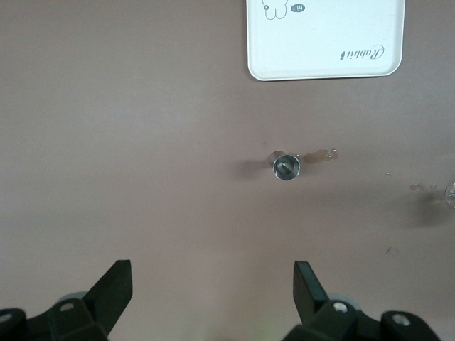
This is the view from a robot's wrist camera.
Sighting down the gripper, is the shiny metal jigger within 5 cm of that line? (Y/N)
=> N.
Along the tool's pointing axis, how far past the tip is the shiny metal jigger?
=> ~34.2 cm.
